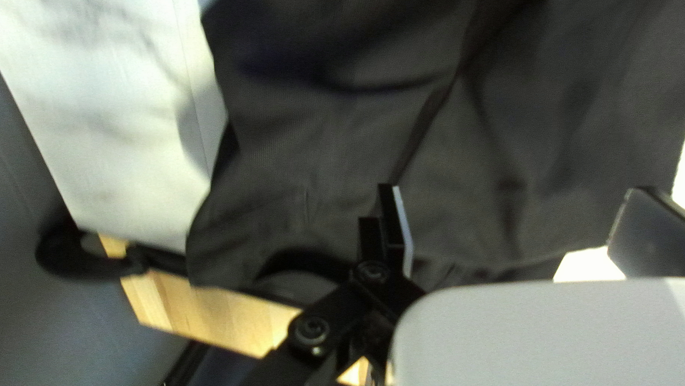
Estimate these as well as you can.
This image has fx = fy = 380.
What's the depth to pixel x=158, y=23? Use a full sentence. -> Measured from the camera, pixel x=158, y=23 is 223 mm away.
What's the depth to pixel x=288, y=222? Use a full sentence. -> Measured from the camera, pixel x=288, y=222 is 238 mm away.
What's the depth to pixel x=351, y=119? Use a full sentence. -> Measured from the camera, pixel x=351, y=119 is 189 mm away.
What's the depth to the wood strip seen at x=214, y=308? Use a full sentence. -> Measured from the camera, the wood strip seen at x=214, y=308 is 414 mm away.
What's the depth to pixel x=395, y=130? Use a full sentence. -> Measured from the camera, pixel x=395, y=130 is 193 mm away.
